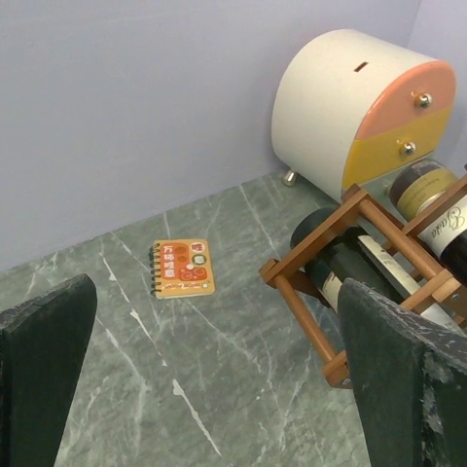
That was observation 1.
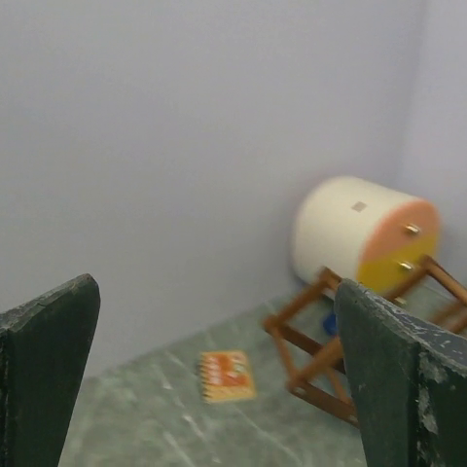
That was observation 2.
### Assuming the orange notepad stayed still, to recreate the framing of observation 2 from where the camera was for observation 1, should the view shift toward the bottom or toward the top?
Toward the top

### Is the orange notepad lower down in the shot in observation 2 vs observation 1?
Yes

